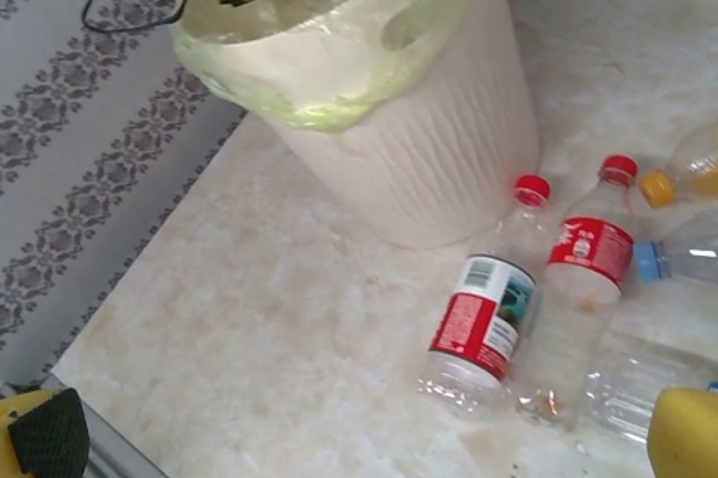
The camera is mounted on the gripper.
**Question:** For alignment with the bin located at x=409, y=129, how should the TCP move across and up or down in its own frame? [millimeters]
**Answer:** 36 millimeters right, then 79 millimeters down.

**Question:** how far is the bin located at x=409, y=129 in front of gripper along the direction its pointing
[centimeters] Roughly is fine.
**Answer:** Approx. 36 centimeters.

